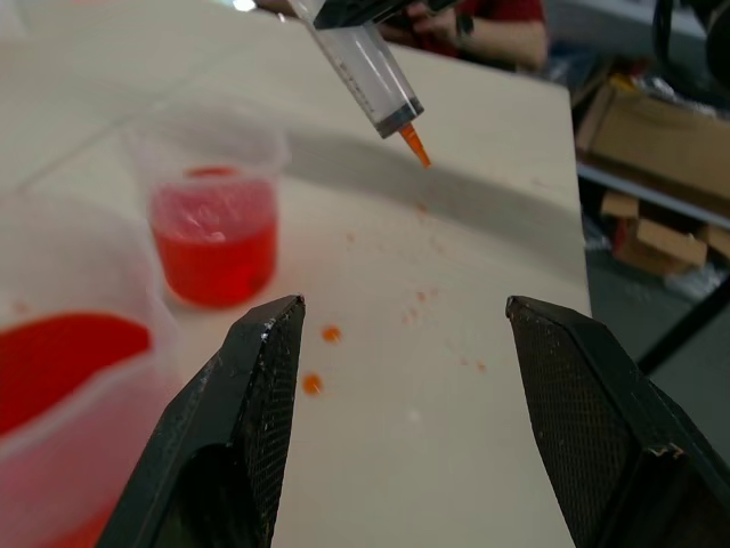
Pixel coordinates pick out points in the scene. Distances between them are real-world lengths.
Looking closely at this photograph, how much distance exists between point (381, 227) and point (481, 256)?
2.89 inches

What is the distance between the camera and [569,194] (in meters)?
0.40

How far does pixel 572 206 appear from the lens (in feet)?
1.27

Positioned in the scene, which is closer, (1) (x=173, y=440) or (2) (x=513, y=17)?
(1) (x=173, y=440)

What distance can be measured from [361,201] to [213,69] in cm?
24.9

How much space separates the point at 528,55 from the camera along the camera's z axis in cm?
89.9

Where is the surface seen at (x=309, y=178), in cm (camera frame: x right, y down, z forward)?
(-4.2, -7.4, 34.8)

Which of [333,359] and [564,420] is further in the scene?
[333,359]

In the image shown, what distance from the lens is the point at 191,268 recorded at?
0.23m

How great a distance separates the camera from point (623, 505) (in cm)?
6.1

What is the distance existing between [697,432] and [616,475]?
1.2 centimetres

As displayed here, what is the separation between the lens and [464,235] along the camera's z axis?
0.33 metres

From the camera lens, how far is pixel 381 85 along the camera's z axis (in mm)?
264

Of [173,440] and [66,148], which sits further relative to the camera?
[66,148]

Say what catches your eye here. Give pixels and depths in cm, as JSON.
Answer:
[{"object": "syringe", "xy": [367, 67], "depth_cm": 26.0}, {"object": "smaller cup", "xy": [218, 218], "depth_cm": 22.6}]

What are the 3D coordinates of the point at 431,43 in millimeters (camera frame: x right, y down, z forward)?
(128, -438, 853)

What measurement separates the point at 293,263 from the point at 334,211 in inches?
2.40

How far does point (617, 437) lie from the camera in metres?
0.06
